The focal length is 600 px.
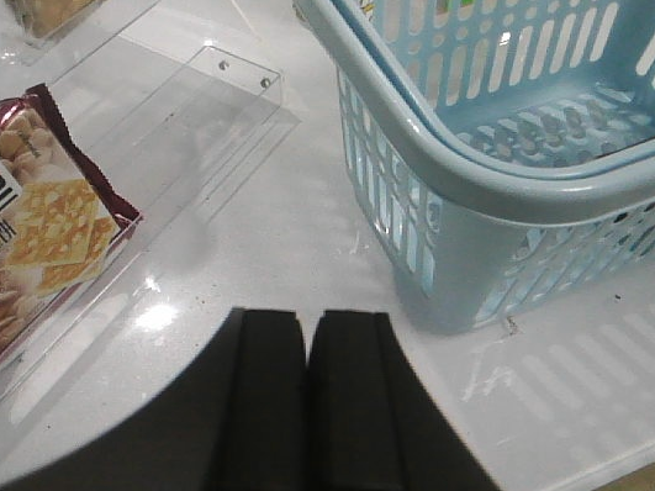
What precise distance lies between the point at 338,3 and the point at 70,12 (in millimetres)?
208

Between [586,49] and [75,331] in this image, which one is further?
[586,49]

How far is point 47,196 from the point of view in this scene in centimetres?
36.1

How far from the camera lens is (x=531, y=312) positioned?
0.41 m

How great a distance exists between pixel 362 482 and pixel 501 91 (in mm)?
464

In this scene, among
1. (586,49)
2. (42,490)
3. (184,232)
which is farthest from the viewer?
(586,49)

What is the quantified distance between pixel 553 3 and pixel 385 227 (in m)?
0.21

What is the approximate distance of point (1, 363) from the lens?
14.60 inches

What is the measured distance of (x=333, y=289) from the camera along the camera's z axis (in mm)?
419

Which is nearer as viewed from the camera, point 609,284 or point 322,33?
point 322,33

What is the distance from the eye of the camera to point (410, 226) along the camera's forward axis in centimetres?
35.8

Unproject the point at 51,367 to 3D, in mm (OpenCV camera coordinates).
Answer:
(-175, 77, 385)

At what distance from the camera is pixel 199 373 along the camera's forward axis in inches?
3.58

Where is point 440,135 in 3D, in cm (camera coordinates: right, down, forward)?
(4.6, -4.5, 24.5)

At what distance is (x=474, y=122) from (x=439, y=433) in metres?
0.44

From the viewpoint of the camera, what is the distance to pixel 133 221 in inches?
16.72

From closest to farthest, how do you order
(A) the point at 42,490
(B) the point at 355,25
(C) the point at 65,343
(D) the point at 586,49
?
(A) the point at 42,490
(B) the point at 355,25
(C) the point at 65,343
(D) the point at 586,49

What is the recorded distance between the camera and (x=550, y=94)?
0.51 metres

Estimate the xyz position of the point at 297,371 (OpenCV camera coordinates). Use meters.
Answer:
(-0.005, 0.020, 0.095)

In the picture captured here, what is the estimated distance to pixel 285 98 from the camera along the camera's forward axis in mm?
527

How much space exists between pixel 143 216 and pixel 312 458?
39.9 centimetres

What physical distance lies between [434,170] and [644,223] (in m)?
0.17

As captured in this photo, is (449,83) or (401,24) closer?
(401,24)
